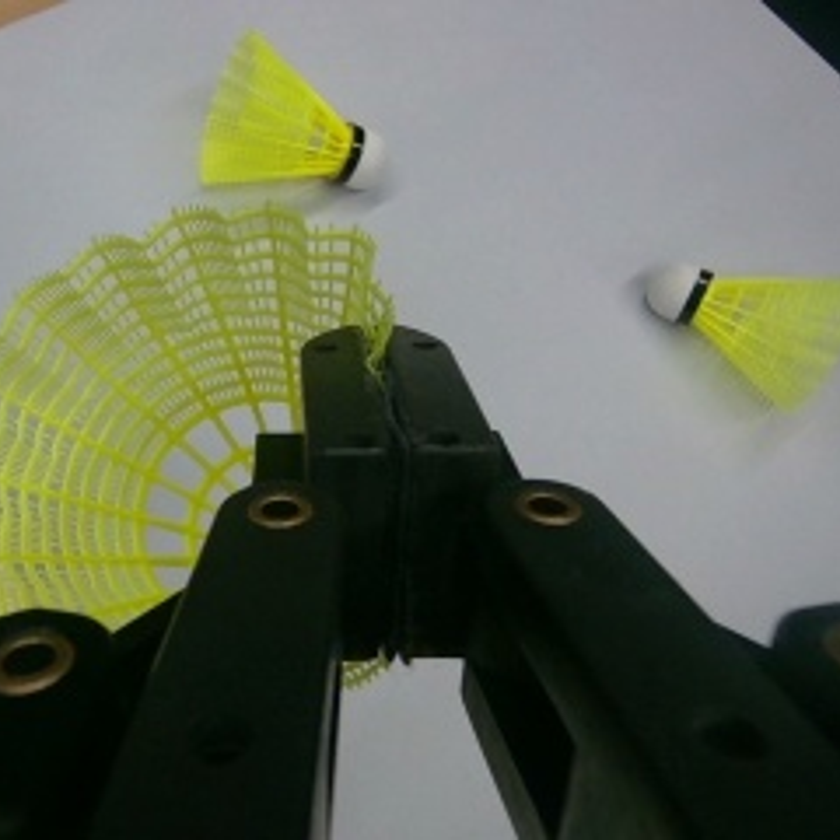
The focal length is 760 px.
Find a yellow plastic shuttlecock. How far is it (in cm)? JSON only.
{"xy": [782, 323], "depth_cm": 32.9}
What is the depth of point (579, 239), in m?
0.37
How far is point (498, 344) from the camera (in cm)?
34.4
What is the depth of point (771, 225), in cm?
39.7
